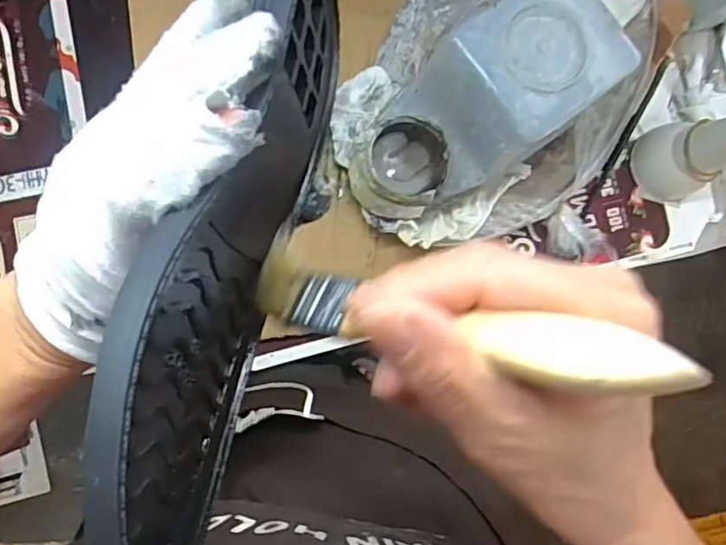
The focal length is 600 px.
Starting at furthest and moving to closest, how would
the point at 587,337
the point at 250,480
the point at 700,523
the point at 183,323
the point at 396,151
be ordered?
the point at 700,523 > the point at 396,151 > the point at 250,480 > the point at 183,323 > the point at 587,337

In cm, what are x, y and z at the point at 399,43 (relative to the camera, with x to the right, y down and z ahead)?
(3.1, -20.3, 53.9)

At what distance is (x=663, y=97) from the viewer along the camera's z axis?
0.599 metres

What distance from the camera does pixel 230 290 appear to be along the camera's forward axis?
20.1cm

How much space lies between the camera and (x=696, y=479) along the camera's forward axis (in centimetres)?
152.1

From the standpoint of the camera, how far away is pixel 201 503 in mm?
181

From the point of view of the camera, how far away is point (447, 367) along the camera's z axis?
0.152 meters

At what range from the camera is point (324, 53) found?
0.246 metres

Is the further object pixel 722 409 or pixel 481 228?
pixel 722 409

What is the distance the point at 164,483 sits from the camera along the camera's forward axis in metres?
0.161

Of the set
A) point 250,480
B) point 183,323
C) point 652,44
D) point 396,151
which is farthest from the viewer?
point 652,44

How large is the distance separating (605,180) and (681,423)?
3.939 ft

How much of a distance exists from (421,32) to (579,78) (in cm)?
17.2

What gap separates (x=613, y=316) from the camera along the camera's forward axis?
15.6 cm

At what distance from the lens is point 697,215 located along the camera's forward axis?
593 millimetres

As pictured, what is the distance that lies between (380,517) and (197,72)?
0.253 metres

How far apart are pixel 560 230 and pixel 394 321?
43.1 centimetres

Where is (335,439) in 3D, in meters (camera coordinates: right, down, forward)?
(-0.018, 0.106, 0.371)

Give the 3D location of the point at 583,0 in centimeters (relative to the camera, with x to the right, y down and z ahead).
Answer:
(15.3, -19.0, 43.6)

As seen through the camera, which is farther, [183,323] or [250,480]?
[250,480]

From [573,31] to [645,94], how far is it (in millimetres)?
194

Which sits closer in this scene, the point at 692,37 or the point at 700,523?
the point at 692,37

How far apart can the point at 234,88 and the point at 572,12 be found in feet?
1.119
